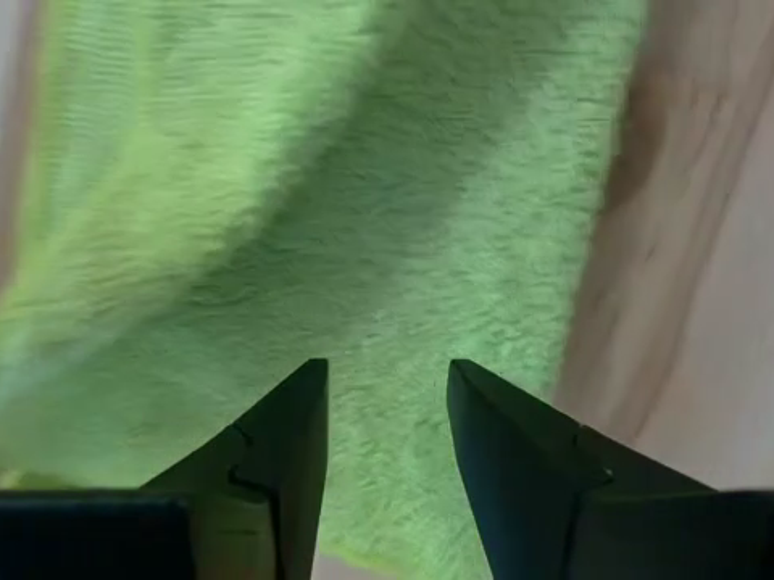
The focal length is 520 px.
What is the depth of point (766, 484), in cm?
13.8
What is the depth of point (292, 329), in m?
0.137
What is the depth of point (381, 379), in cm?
13.7
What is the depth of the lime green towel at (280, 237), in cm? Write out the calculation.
True size ≈ 14.3 cm
Opposite edges: (26, 184), (570, 298)
Size in pixels = √((570 − 26)² + (298 − 184)²) = 556 px
Distance from the camera = focal length × true size / size in pixels = 520 × 14.3 / 556 = 13.4 cm
